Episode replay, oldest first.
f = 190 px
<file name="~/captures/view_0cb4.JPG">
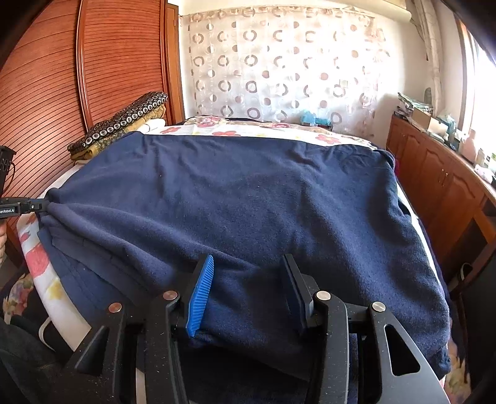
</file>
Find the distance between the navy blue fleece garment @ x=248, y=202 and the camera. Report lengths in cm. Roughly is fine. Approx. 18 cm
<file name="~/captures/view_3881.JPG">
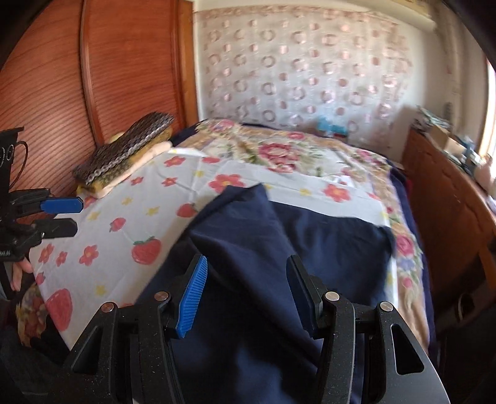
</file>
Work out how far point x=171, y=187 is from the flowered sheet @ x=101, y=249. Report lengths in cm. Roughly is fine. Approx. 18 cm
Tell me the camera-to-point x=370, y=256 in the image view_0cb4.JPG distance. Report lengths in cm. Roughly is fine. Approx. 12 cm
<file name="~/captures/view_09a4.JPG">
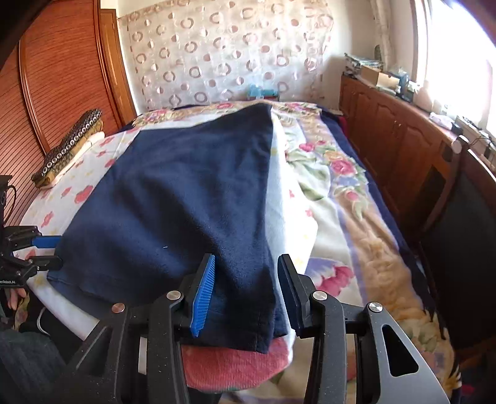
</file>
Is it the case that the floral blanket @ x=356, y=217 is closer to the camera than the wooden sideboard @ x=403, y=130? Yes
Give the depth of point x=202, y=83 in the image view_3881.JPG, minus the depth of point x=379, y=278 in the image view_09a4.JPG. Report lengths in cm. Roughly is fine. 154 cm
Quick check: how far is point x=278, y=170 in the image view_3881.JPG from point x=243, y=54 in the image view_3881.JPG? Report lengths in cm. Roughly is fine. Approx. 193 cm
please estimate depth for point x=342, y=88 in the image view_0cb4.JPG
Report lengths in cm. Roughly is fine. Approx. 147 cm
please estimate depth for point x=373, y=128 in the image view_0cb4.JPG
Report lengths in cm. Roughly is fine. Approx. 156 cm
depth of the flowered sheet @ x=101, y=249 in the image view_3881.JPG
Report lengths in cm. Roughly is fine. Approx. 24 cm
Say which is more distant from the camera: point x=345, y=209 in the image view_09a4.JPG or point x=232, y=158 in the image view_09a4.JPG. Point x=345, y=209 in the image view_09a4.JPG
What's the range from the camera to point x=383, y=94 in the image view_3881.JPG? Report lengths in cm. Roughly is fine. Approx. 124 cm
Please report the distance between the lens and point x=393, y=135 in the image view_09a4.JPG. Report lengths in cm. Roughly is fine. Approx. 92 cm
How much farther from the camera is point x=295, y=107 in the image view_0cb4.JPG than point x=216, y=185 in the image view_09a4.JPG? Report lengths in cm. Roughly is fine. 159 cm
